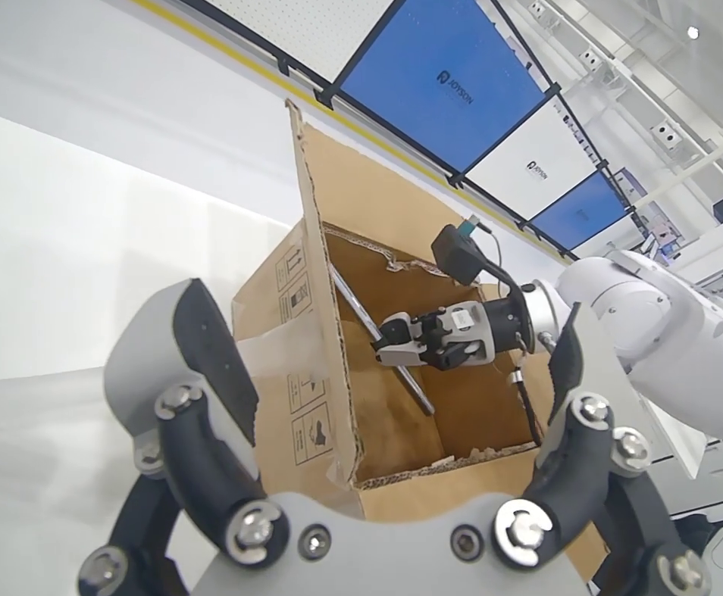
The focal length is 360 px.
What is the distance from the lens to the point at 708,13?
547.3 cm

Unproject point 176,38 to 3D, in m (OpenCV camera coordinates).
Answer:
(-0.881, -1.231, 1.689)

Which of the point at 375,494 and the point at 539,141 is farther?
the point at 539,141

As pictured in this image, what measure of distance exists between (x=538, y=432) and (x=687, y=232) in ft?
27.071

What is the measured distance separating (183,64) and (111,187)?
162.0 centimetres

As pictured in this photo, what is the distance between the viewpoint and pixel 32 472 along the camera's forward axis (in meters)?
0.263

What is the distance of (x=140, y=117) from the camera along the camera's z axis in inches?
52.16

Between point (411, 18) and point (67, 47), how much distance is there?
1748 mm

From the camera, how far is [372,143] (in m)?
2.588

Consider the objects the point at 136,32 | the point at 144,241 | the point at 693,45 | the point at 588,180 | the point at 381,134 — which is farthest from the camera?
the point at 693,45

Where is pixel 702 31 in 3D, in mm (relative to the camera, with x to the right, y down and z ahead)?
(6537, -5162, 5754)

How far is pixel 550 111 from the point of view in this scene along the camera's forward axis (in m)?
2.803

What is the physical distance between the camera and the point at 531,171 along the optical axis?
3381mm

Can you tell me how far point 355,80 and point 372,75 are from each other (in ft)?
0.379

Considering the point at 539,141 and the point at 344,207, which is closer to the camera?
the point at 344,207

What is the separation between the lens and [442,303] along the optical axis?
53.7 cm

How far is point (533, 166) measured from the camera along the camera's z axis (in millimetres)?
3334

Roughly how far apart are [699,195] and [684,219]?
56.7 centimetres

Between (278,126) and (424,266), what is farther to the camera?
(278,126)

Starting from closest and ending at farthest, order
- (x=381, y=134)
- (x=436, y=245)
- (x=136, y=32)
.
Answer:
(x=436, y=245)
(x=136, y=32)
(x=381, y=134)

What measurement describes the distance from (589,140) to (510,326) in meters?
3.745

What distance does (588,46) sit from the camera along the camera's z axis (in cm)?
612.0

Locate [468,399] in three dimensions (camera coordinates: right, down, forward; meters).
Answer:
(0.148, 0.141, 0.493)
